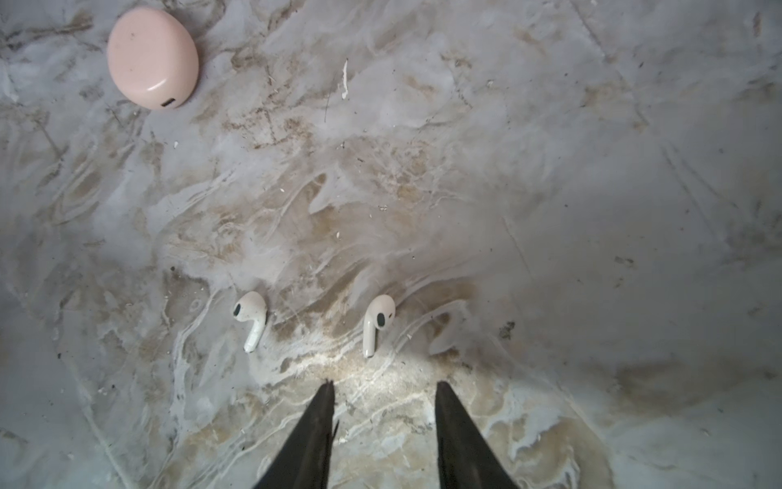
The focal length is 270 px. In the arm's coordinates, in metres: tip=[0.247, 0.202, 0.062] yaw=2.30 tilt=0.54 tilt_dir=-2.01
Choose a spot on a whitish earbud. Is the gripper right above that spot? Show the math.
Whitish earbud: at (381, 309)
Going straight down, the gripper lands at: (403, 348)
Gap right in the picture ~ -0.010 m
Gap up in the picture ~ 0.019 m
Picture right, in the arm's axes = (cos(yaw), sin(yaw)) = (cos(2.30), sin(2.30)) = (-0.666, 0.746)
Picture up, in the arm's axes = (-sin(yaw), cos(yaw)) = (-0.746, -0.666)
Move = gap right * picture right + gap up * picture up = -0.010 * (-0.666, 0.746) + 0.019 * (-0.746, -0.666) = (-0.008, -0.020) m
Goal = tip + move = (0.247, 0.202) + (-0.008, -0.020) = (0.239, 0.182) m
Distance to move = sqrt((-0.008)**2 + (-0.020)**2) = 0.022 m
Lined up (within 0.02 m)? 0.022 >= 0.02, so no
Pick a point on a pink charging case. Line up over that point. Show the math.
Pink charging case: at (153, 55)
Going straight down, the gripper lands at: (403, 348)
Gap right in the picture ~ -0.131 m
Gap up in the picture ~ 0.146 m
Picture right, in the arm's axes = (cos(yaw), sin(yaw)) = (cos(2.30), sin(2.30)) = (-0.666, 0.746)
Picture up, in the arm's axes = (-sin(yaw), cos(yaw)) = (-0.746, -0.666)
Move = gap right * picture right + gap up * picture up = -0.131 * (-0.666, 0.746) + 0.146 * (-0.746, -0.666) = (-0.022, -0.195) m
Goal = tip + move = (0.247, 0.202) + (-0.022, -0.195) = (0.225, 0.007) m
Distance to move = sqrt((-0.022)**2 + (-0.195)**2) = 0.196 m
Already lined up (within 0.02 m)? 0.196 >= 0.02, so no
